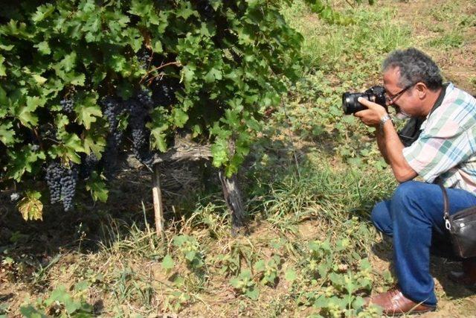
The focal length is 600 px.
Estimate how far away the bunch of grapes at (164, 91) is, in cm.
376.6
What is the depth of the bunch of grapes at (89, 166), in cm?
373.6
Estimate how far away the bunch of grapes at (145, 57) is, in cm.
359.2
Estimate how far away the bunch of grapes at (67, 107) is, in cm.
348.8
